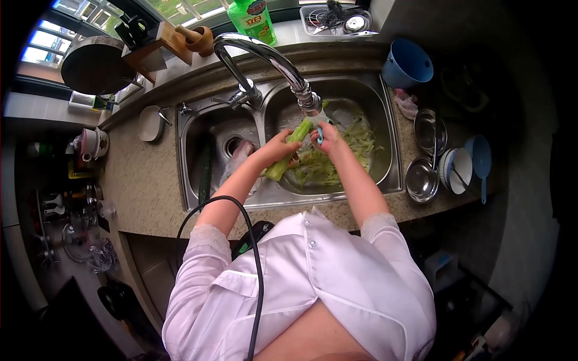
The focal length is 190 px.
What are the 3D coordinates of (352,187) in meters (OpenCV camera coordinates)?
(0.159, 0.025, 0.406)

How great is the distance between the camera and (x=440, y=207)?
500 millimetres

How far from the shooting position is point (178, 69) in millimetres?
524

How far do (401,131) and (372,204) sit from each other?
1.052 ft

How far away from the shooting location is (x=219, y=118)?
79.6cm

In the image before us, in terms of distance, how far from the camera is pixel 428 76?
35.8 centimetres

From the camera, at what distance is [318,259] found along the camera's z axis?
0.808ft

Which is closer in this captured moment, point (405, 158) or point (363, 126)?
point (405, 158)

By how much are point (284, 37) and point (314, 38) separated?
0.105 m

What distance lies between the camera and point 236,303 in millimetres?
183

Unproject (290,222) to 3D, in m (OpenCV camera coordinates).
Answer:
(0.016, 0.097, 0.384)

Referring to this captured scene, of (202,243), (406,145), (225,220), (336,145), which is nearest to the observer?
(202,243)

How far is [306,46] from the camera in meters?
0.472

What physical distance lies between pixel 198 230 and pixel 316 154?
0.460m

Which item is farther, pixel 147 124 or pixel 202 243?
pixel 147 124

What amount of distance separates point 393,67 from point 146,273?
5.167ft

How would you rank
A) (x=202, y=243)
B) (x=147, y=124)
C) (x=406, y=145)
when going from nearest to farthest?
(x=202, y=243) < (x=406, y=145) < (x=147, y=124)

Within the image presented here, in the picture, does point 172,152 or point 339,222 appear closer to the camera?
point 339,222

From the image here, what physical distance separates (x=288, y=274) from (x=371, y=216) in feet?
0.723

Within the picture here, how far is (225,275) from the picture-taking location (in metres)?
0.208

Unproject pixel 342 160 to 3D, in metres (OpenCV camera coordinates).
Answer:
(0.144, -0.039, 0.428)

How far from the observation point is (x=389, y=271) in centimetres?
20.3

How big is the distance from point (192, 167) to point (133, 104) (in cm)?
42.6
